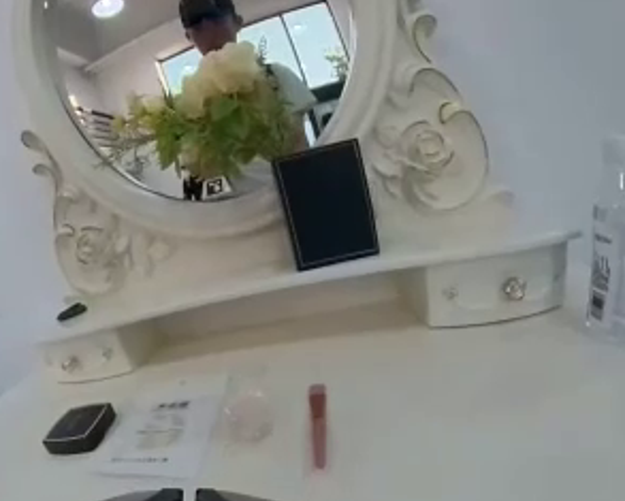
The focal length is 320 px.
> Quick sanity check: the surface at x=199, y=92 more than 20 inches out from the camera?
No.
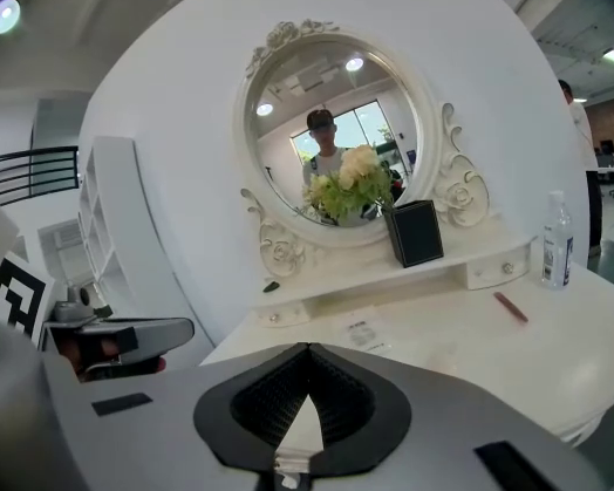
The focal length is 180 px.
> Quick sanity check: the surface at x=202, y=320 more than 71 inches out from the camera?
No.
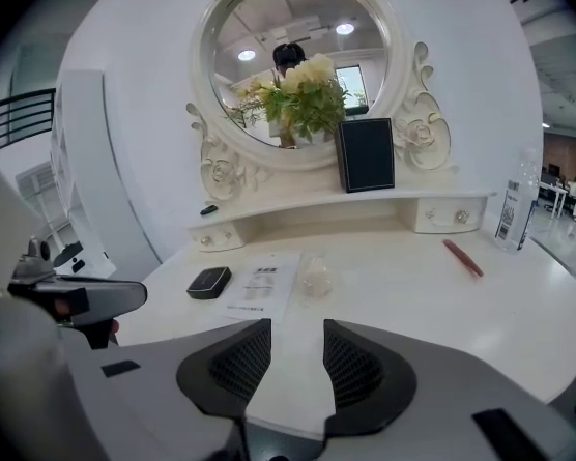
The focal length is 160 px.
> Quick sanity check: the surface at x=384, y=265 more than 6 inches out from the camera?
Yes.
